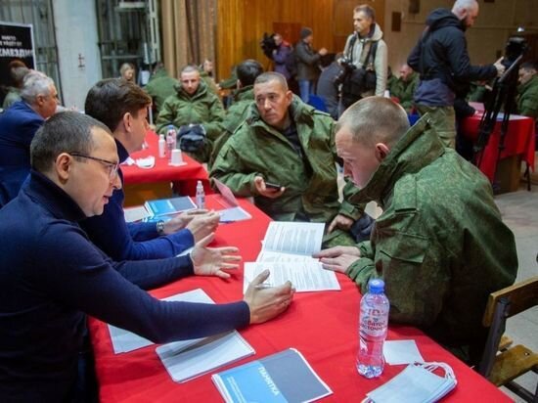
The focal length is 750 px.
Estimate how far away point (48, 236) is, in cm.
161.5
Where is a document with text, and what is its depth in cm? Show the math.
Location: (294, 275)
Opposite edges: (245, 271), (337, 280)
Apparent span = √((337 - 245)² + (280 - 271)²) = 92 px
True span ≈ 25.6 cm
Distance from the camera = focal length · true span / apparent span = 750 · 25.6 / 92 = 208.7 cm
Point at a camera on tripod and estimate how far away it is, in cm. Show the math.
Location: (514, 50)
Opposite edges: (504, 66), (522, 37)
Apparent span = √((522 - 504)² + (66 - 37)²) = 34 px
True span ≈ 19.9 cm
Distance from the camera = focal length · true span / apparent span = 750 · 19.9 / 34 = 439.0 cm
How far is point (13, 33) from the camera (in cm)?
592.9
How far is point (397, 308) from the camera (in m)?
1.773
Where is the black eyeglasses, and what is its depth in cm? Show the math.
Location: (104, 161)
Opposite edges: (69, 153), (116, 170)
Apparent span = √((116 - 69)² + (170 - 153)²) = 50 px
True span ≈ 12.0 cm
Distance from the camera = focal length · true span / apparent span = 750 · 12.0 / 50 = 180.0 cm
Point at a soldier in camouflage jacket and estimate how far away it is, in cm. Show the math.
Location: (425, 227)
Opposite edges: (368, 100), (479, 354)
Apparent span = √((479 - 368)² + (354 - 100)²) = 277 px
True span ≈ 68.2 cm
Distance from the camera = focal length · true span / apparent span = 750 · 68.2 / 277 = 184.7 cm
